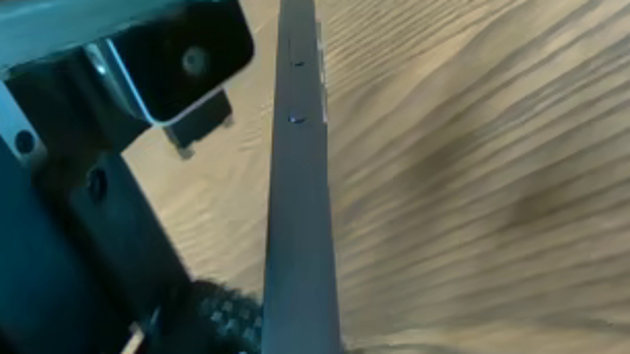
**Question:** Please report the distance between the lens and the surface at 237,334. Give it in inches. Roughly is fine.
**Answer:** 7 inches from the camera.

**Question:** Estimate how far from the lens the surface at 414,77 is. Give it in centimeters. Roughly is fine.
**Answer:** 31 centimeters or so.

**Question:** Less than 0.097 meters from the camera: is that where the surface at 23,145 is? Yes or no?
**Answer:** No

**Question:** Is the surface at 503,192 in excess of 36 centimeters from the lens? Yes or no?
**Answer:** No

